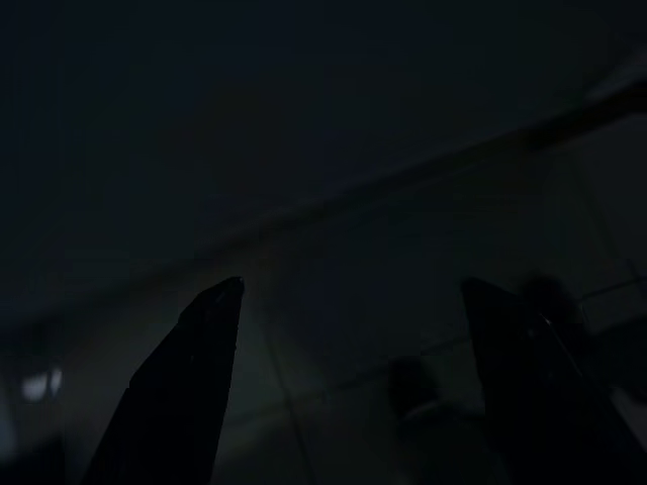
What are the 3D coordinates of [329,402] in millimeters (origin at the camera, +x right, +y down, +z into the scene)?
(7, 244, 614)

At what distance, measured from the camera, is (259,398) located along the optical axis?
62.5 cm

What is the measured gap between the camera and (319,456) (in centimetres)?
60.4

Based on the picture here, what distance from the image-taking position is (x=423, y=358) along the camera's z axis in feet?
2.030

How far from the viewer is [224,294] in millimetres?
99

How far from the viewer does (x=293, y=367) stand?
63.1 cm

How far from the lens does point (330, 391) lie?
623mm

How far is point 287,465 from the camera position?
60.1cm

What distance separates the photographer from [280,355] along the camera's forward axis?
2.088 feet

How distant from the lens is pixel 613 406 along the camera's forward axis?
0.213ft
